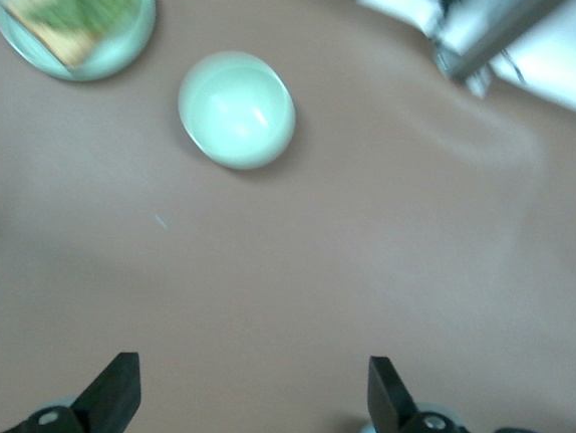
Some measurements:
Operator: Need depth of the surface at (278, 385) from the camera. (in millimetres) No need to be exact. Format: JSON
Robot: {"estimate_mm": 516}
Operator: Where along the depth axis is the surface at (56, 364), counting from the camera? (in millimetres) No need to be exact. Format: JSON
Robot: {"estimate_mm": 493}
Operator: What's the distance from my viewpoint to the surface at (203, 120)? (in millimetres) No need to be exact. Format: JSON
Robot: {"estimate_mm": 513}
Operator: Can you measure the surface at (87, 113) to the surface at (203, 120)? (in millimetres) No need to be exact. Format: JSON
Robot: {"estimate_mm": 162}
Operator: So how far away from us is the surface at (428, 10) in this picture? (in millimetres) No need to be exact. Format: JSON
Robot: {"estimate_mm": 570}
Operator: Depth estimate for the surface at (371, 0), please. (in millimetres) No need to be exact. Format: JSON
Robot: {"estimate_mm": 569}
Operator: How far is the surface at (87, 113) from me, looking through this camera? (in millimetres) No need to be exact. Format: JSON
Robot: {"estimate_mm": 524}
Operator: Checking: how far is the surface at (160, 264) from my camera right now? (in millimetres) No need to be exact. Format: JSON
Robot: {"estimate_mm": 515}
